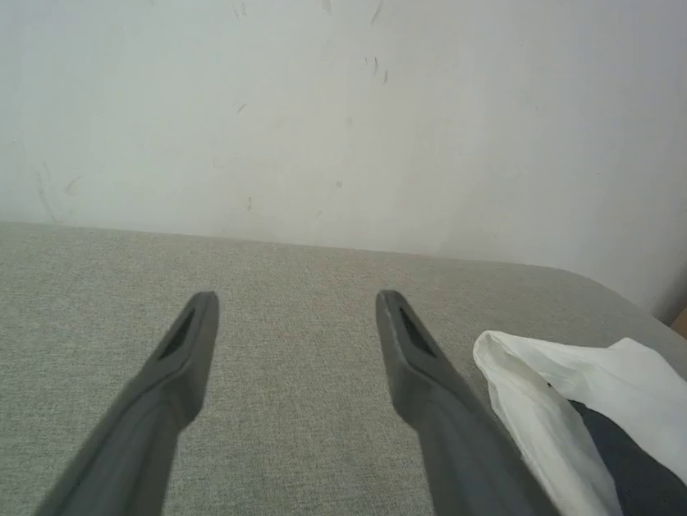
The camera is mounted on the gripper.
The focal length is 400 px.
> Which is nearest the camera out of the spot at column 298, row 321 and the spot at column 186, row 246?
Between the spot at column 298, row 321 and the spot at column 186, row 246, the one closer to the camera is the spot at column 298, row 321.
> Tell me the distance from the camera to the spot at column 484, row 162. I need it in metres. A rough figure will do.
The depth of the spot at column 484, row 162 is 0.65 metres.
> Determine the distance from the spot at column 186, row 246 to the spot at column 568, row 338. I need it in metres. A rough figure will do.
The 3D distance between the spot at column 186, row 246 and the spot at column 568, row 338 comes to 0.38 metres.
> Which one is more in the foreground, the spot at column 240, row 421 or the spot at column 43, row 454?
Of the spot at column 43, row 454 and the spot at column 240, row 421, the one nearer the lens is the spot at column 43, row 454.
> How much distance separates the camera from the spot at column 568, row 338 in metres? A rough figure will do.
The spot at column 568, row 338 is at a depth of 0.41 metres.
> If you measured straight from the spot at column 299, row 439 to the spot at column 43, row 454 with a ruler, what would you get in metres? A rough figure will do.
distance from the spot at column 299, row 439 to the spot at column 43, row 454 is roughly 0.12 metres
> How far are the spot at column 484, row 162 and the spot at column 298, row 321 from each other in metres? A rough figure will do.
As the crow flies, the spot at column 484, row 162 to the spot at column 298, row 321 is 0.47 metres.
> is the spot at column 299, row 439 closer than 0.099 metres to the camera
no
